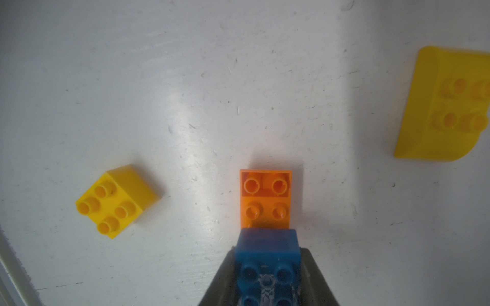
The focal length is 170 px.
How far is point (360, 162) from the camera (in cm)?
11.9
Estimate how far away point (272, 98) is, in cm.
11.1
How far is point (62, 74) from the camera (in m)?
0.110
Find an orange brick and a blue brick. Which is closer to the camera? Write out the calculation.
Orange brick: pixel (266, 198), depth: about 10.3 cm
Blue brick: pixel (267, 254), depth: about 7.9 cm
Compare the depths: 7.9 < 10.3
Closer to the camera: blue brick
